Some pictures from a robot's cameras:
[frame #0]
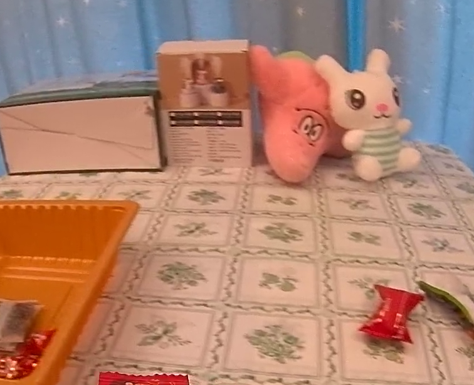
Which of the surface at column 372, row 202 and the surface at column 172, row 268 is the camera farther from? The surface at column 372, row 202
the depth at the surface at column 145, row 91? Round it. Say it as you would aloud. Sixty-nine centimetres
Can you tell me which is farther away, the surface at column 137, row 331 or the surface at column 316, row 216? The surface at column 316, row 216
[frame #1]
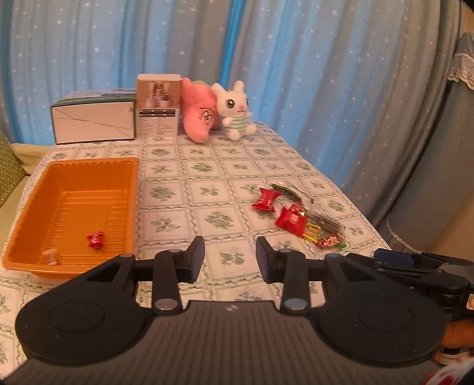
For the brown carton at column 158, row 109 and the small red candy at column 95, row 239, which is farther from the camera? The brown carton
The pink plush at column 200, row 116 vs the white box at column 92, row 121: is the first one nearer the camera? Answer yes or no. No
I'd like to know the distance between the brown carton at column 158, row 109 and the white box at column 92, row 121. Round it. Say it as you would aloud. Twenty-one centimetres
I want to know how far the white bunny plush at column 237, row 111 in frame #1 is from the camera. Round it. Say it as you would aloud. Sixty-seven centimetres
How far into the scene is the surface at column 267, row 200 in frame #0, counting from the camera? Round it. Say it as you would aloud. Sixty-three centimetres
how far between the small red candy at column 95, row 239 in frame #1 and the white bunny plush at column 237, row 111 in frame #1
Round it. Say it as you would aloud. Fifty-four centimetres
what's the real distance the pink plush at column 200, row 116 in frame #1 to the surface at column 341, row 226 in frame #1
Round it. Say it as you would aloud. Fifty-one centimetres
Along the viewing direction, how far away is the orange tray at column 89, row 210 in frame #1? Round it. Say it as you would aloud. Thirty-seven centimetres
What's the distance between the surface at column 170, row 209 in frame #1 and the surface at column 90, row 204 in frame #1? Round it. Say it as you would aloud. Seventeen centimetres
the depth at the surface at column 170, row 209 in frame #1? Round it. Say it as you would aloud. Forty-two centimetres
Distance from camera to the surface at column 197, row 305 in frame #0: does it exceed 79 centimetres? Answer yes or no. No
